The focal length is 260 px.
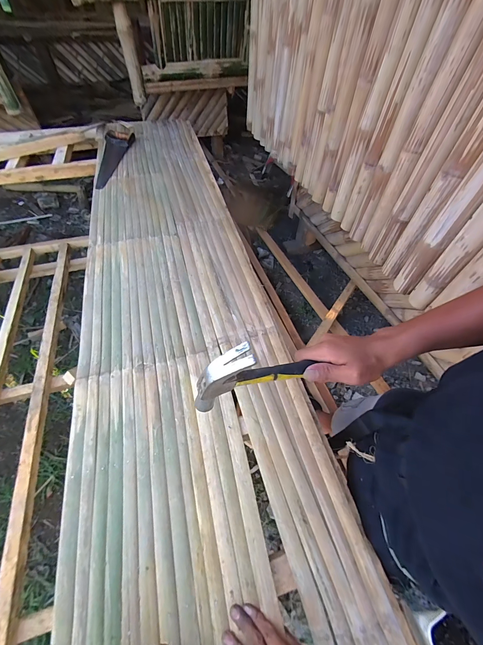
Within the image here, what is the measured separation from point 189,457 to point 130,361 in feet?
0.834

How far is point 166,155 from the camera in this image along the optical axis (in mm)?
1253

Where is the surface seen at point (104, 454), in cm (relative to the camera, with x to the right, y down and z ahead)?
(-25.5, 24.5, 49.1)

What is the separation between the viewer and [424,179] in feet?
2.195

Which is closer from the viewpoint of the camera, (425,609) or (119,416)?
(425,609)

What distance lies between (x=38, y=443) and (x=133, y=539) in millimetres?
766

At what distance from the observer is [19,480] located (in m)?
0.863

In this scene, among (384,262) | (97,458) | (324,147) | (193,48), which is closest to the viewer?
(97,458)

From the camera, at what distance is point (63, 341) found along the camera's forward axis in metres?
1.595

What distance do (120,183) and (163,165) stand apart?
0.800 feet

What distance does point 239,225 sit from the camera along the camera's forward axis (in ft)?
8.266

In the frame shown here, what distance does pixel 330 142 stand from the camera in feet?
3.053

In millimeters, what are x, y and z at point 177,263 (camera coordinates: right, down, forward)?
(-192, -177, 793)

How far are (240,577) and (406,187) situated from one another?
0.917 m

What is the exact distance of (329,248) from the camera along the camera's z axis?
159.9 cm

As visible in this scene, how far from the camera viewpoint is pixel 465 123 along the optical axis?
56.0 cm

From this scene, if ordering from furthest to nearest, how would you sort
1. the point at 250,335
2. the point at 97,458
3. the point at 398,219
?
the point at 398,219
the point at 250,335
the point at 97,458

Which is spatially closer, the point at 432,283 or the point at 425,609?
the point at 425,609

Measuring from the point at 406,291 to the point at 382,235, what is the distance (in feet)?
0.623

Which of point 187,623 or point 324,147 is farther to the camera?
point 324,147

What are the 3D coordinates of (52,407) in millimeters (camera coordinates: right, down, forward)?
(-960, 429, 1342)

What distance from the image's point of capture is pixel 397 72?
0.671 meters

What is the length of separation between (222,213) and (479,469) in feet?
3.127
